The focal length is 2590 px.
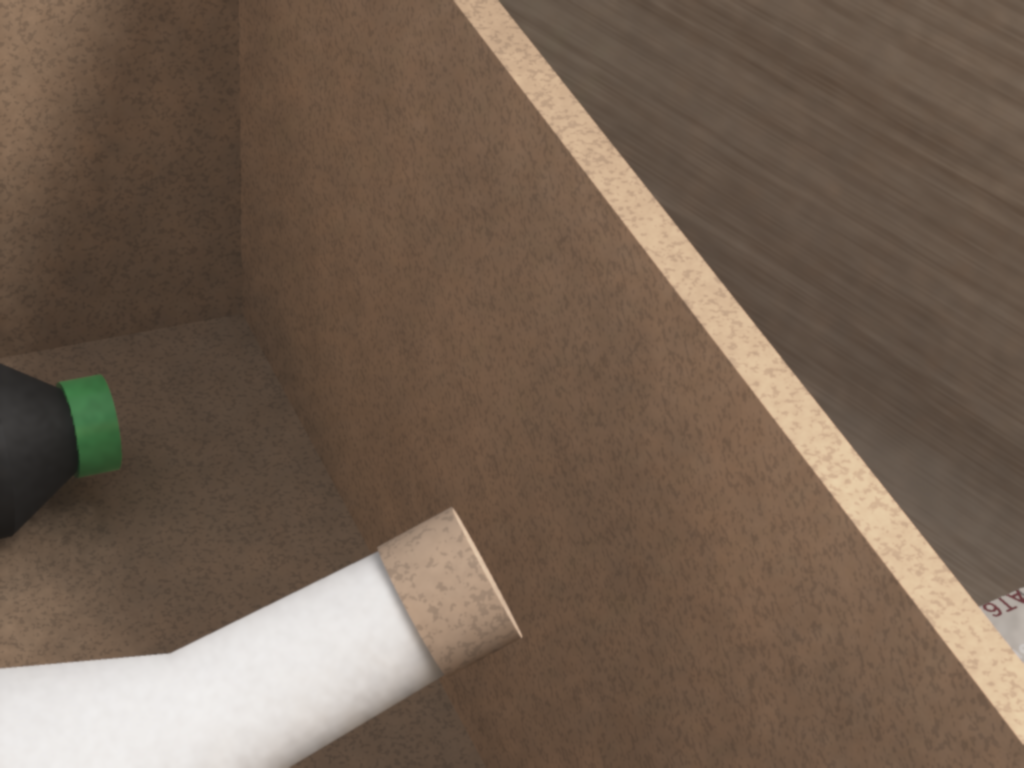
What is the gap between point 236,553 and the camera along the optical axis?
0.795m

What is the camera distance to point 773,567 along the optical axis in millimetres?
520

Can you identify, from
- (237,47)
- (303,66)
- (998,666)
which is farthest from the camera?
(237,47)

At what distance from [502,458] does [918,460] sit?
23.1 cm

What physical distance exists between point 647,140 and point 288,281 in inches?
5.73

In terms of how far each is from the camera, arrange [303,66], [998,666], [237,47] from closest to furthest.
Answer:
[998,666]
[303,66]
[237,47]

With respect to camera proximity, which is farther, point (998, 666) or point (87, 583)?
point (87, 583)

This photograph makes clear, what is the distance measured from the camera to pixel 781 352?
2.902 ft

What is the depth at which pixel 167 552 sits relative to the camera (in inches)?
31.25

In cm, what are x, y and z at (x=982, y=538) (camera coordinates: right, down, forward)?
(15.3, 5.0, 84.2)

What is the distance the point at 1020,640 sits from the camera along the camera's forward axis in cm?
67.9

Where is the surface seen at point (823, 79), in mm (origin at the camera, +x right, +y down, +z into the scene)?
(98, -96, 819)

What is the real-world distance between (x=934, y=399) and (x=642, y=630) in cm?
26.8

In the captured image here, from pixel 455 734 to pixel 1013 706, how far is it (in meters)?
0.313

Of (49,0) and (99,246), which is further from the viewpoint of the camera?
(99,246)

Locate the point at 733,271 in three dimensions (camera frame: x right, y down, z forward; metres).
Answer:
(0.076, -0.039, 0.888)

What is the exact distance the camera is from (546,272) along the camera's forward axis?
0.609 meters

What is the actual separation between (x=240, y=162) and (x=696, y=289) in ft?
1.138

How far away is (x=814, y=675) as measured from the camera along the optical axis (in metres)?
0.511

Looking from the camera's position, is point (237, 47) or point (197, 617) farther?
point (237, 47)

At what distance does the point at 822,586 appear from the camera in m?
0.500

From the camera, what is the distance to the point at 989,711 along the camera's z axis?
1.467 ft

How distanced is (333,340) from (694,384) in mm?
270
